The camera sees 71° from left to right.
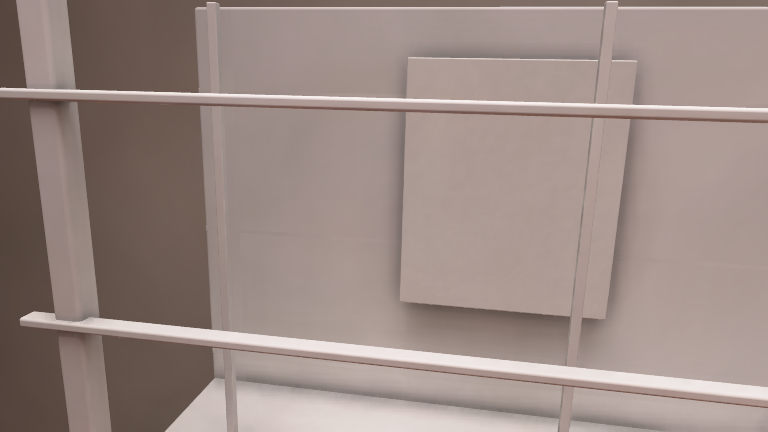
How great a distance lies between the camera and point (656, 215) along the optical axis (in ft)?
2.511

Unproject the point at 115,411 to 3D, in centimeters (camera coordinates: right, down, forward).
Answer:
(-63.9, 46.6, 129.3)

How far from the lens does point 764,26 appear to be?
2.268ft

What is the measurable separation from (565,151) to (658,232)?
18.3 centimetres

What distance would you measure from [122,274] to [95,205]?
0.530 feet

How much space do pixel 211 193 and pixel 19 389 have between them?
0.891m

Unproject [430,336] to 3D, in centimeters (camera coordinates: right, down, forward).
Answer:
(7.4, 19.2, 86.6)

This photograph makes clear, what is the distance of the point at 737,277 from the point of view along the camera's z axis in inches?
30.11

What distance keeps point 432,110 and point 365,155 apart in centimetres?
40.6

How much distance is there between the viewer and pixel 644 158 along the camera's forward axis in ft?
2.465

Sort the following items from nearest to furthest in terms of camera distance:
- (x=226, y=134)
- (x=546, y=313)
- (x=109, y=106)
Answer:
(x=546, y=313) → (x=226, y=134) → (x=109, y=106)

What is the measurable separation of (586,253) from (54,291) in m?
0.555

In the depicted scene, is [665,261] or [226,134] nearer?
[665,261]

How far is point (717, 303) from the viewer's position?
77.7 centimetres

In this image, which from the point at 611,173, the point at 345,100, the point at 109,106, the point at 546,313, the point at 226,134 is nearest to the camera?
the point at 345,100

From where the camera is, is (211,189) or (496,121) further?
(211,189)

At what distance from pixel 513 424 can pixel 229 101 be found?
66.2 cm

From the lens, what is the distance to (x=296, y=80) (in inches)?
31.96

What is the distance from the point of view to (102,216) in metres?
1.180

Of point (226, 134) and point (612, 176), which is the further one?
point (226, 134)

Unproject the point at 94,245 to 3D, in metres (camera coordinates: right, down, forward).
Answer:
(-0.640, 0.065, 1.200)

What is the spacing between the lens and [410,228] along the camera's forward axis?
2.627 feet

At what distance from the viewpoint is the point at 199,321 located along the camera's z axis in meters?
1.197
